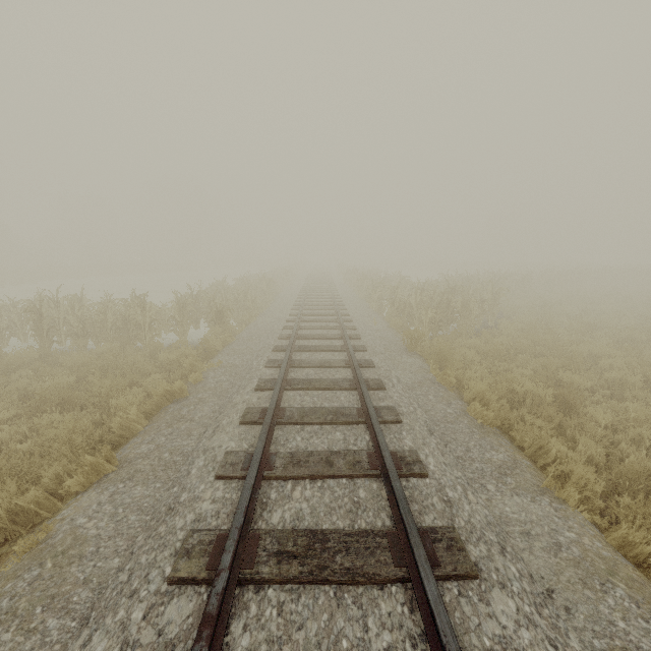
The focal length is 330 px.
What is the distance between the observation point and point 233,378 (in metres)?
7.14

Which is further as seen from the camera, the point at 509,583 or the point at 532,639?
the point at 509,583

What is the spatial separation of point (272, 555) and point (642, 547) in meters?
3.71

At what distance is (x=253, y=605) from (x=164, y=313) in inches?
462

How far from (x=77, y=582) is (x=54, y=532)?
35.2 inches

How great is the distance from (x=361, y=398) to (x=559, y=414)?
11.2ft

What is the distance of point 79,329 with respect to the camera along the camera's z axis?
33.9 feet

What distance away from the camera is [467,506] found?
11.3 feet

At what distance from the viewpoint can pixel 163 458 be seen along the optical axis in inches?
173

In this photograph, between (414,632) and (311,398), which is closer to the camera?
(414,632)

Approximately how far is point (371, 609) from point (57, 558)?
9.33 feet

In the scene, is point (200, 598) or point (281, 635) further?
point (200, 598)

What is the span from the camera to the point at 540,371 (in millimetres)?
7859

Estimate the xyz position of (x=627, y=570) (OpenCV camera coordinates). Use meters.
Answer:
(2.77, 2.25, 2.99)

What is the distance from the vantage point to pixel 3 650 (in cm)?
229

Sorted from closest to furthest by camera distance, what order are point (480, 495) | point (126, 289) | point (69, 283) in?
1. point (480, 495)
2. point (126, 289)
3. point (69, 283)

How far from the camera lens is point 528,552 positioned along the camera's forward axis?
10.0 ft

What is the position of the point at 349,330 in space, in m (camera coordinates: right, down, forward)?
(0.81, 0.15, 10.98)

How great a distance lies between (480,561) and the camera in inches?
110

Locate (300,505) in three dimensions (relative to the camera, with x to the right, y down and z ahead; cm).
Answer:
(-26, 188, 341)

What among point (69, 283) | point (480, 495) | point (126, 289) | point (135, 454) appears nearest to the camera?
point (480, 495)

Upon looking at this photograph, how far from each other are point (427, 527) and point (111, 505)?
133 inches

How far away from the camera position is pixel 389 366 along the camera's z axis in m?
7.71
